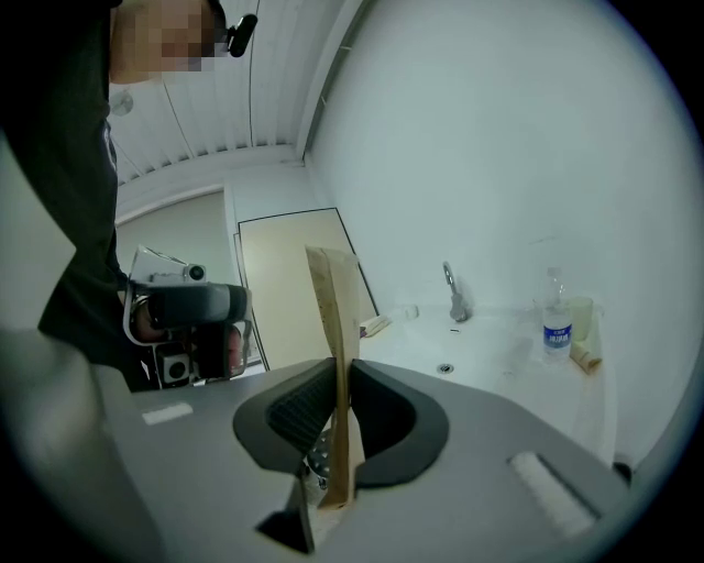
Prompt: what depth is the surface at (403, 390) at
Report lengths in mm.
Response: 65 mm

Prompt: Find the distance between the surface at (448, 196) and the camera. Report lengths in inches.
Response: 23.8 in

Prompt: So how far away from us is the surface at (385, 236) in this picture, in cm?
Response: 104.9 cm

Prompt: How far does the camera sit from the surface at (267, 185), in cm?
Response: 168.0 cm

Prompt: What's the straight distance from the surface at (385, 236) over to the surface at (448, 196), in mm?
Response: 489 mm

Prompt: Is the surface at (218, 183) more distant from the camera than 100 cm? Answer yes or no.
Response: Yes

